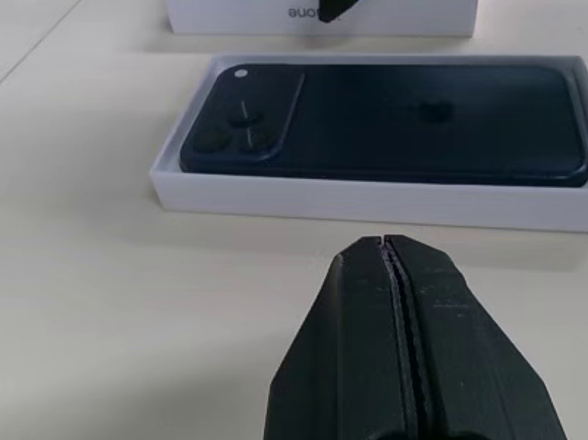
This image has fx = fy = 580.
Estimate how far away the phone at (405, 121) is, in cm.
23.1
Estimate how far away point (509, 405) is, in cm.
6.3
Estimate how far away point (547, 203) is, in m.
0.20
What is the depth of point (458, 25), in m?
0.31
